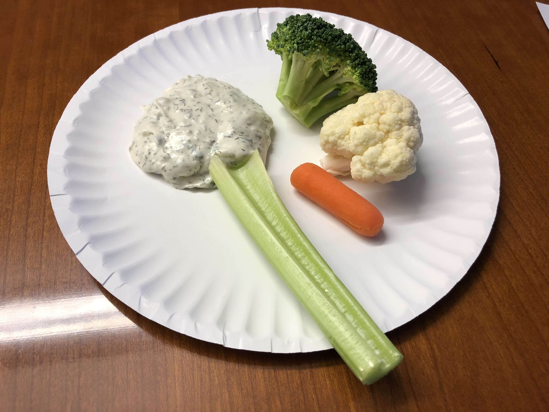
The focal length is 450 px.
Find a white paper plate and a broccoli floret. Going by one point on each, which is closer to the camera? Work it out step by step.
White paper plate: pixel (202, 229), depth ≈ 22.4 cm
Broccoli floret: pixel (319, 67), depth ≈ 24.8 cm
Depths: 22.4 < 24.8
Closer to the camera: white paper plate
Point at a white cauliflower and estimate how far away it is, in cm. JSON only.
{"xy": [373, 138], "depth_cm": 22.2}
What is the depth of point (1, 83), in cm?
27.9
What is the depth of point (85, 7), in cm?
32.3
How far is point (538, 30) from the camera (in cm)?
32.6
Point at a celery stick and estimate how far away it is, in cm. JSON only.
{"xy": [305, 269], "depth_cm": 19.8}
